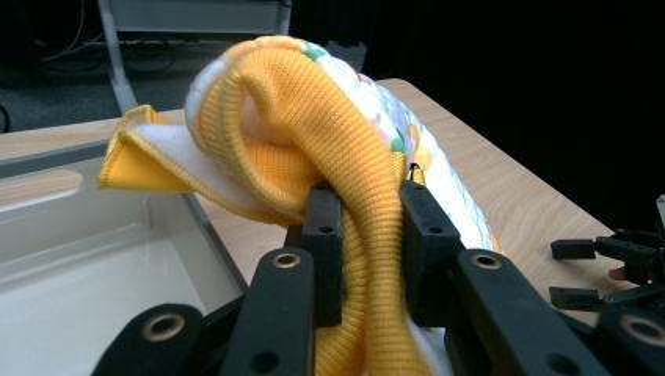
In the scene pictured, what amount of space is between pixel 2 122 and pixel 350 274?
5.306 feet

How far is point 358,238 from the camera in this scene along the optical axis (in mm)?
91

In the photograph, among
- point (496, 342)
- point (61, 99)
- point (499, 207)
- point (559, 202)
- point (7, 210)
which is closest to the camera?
point (496, 342)

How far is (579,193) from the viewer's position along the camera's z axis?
908mm

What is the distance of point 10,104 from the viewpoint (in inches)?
49.36

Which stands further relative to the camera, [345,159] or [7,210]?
[7,210]

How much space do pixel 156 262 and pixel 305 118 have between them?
24.1cm

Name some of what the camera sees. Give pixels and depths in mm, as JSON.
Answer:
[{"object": "cloth", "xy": [314, 127], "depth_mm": 92}]

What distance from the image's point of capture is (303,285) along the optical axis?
0.063 meters

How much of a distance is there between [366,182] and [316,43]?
244.5cm

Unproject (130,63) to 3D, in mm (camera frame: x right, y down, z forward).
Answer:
(-961, -595, 1608)

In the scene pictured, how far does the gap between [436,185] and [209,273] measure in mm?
170

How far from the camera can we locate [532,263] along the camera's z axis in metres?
0.379

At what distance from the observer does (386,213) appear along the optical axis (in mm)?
88

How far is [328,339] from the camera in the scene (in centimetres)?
8.4

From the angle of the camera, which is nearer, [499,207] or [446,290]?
[446,290]

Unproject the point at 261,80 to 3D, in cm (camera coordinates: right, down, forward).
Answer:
(-1.8, -2.8, 8.8)

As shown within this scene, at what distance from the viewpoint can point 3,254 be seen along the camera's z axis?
236mm
